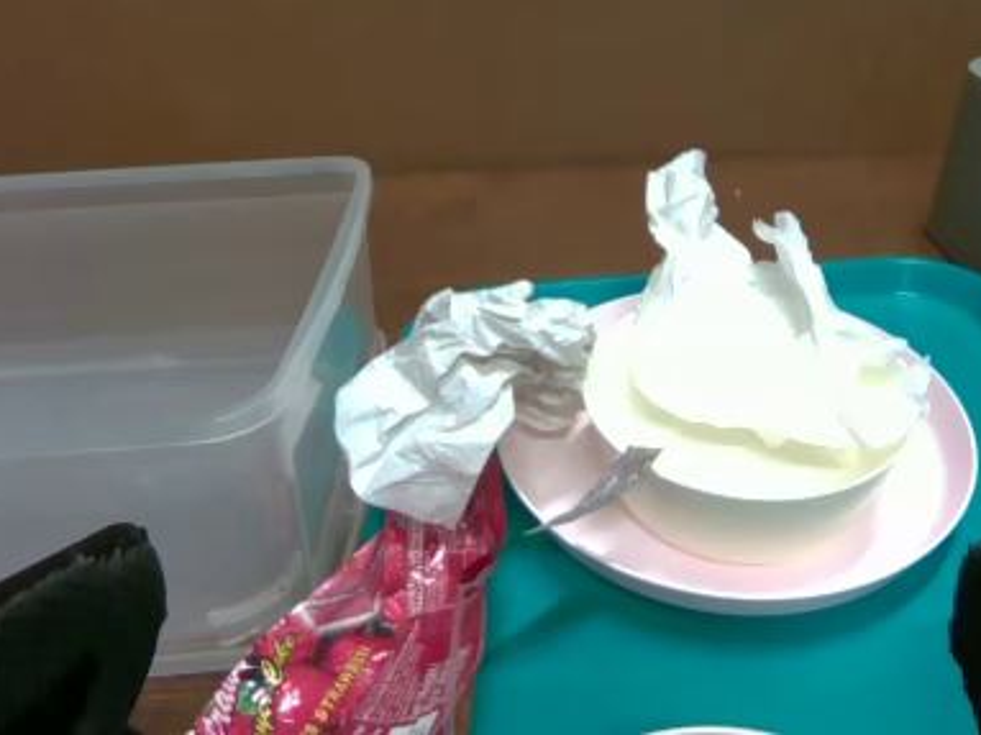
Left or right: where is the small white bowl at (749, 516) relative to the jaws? Right
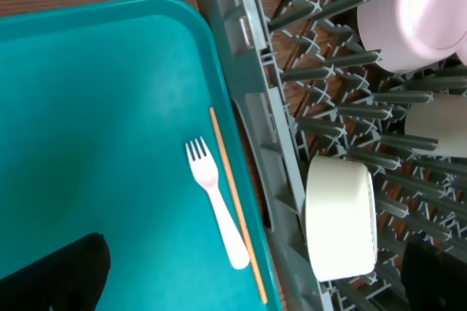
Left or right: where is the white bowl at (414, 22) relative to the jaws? Right
